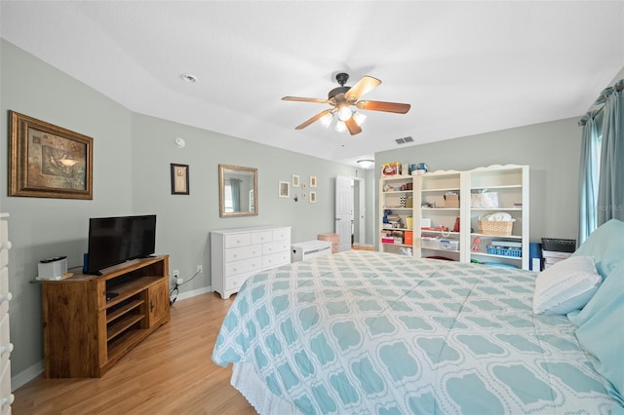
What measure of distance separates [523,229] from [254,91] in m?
3.77

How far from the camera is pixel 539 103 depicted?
2666 mm

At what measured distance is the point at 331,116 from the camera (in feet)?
7.23

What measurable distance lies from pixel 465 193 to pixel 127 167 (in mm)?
4464

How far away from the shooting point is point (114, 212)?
2434 millimetres

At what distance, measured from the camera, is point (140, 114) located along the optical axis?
272 centimetres

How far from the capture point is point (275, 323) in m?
1.28

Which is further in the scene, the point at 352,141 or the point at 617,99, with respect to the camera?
the point at 352,141

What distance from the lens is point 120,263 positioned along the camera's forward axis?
209 centimetres

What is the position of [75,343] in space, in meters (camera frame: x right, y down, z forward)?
(-1.77, 1.02, 1.67)

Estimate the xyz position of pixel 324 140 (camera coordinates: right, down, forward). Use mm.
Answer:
(240, -1315, 4414)

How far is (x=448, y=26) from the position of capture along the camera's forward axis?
157cm

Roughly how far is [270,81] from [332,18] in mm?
964

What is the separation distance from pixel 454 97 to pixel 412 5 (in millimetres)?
1595

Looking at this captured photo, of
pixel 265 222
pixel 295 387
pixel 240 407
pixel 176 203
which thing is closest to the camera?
pixel 295 387

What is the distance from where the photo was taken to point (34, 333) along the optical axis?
1.69 meters

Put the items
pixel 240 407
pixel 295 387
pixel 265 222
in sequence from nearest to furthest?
pixel 295 387 < pixel 240 407 < pixel 265 222

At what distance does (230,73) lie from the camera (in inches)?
86.2

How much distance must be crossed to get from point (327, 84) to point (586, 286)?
2.35 meters

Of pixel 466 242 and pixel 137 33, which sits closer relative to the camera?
pixel 137 33

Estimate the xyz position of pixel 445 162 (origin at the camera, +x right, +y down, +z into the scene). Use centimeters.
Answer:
(224, -76, 377)

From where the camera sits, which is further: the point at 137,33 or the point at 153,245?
the point at 153,245

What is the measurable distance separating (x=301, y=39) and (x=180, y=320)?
301 cm
